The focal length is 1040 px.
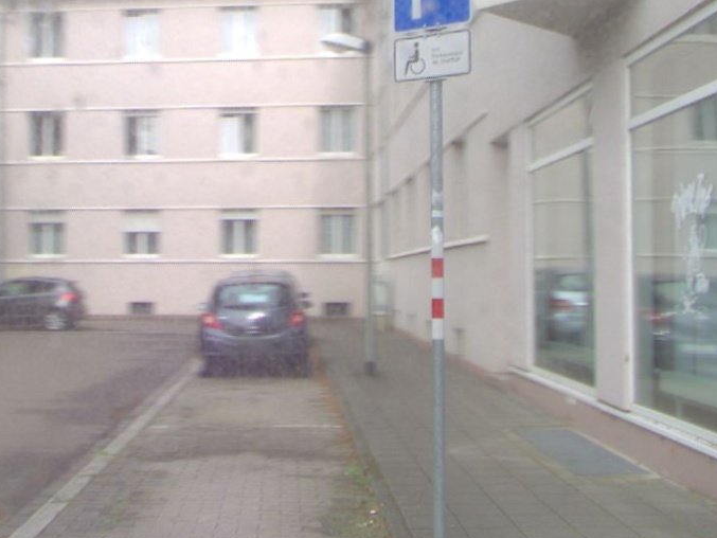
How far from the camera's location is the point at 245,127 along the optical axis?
107 feet

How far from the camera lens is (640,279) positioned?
8.50 meters

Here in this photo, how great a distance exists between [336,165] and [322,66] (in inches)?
117

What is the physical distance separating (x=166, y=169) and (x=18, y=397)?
1987cm

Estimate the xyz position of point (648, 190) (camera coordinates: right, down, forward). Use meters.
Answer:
(2.14, -0.58, 8.45)

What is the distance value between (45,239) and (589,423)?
83.5 feet

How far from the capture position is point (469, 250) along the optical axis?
15.6 metres

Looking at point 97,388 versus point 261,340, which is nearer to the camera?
point 97,388

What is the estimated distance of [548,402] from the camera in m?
11.0

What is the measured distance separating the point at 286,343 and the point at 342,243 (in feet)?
57.3

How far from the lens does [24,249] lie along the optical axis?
103 feet

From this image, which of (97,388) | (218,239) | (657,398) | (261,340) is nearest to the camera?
(657,398)

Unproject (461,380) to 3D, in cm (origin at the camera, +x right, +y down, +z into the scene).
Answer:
(131, 143, 1440)

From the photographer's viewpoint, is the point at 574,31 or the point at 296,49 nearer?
the point at 574,31

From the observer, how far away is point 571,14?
8.95m

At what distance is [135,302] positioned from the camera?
105 feet

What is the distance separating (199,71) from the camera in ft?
105

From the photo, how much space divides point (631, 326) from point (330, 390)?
236 inches

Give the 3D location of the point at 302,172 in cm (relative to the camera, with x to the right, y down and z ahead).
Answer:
(-177, -285, 3211)

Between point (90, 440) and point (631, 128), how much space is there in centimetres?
536

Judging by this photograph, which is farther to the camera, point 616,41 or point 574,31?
point 574,31

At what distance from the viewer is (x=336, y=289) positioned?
3214 centimetres

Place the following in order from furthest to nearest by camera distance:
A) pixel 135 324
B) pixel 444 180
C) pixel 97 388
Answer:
pixel 135 324, pixel 444 180, pixel 97 388
